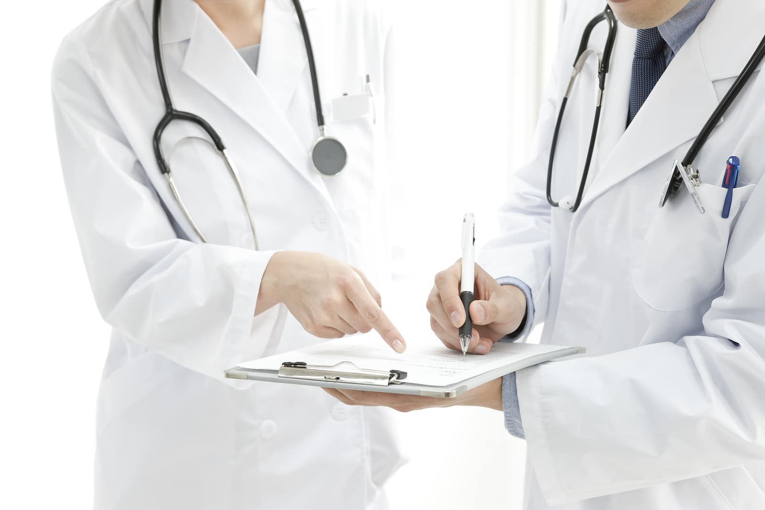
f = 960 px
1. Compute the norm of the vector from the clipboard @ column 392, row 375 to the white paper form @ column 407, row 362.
79 mm
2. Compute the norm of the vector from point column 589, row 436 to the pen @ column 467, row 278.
199 mm
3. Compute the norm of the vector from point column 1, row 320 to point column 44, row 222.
142 mm
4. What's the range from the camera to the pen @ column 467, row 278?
962 mm
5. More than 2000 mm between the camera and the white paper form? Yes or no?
no
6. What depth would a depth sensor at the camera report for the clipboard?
809 mm
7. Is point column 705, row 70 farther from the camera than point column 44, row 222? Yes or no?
no
